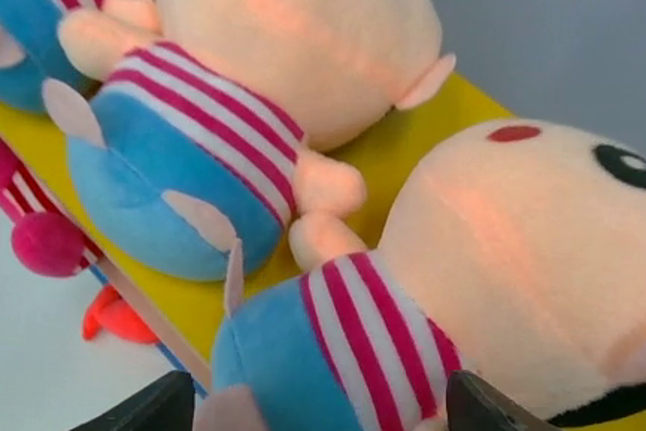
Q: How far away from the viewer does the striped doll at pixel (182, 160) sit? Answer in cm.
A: It's 20.2 centimeters away.
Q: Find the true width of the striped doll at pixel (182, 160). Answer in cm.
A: roughly 9.4 centimeters
